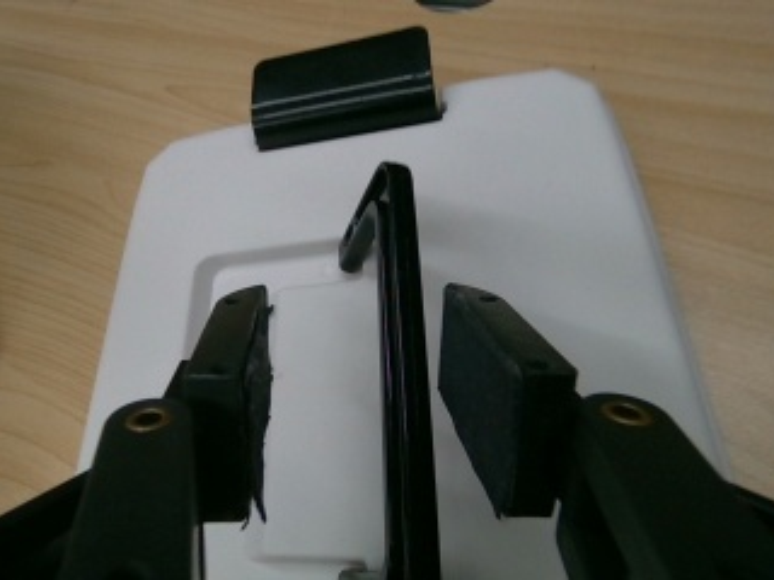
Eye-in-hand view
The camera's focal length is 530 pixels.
Query: If the image were mirrored left-to-right, which side would the lid be on relative to the black latch, left or right?
Result: left
Query: Starting at the black latch and applying the offset to the lid twice, on which side of the lid do you land, left or right?
Result: right
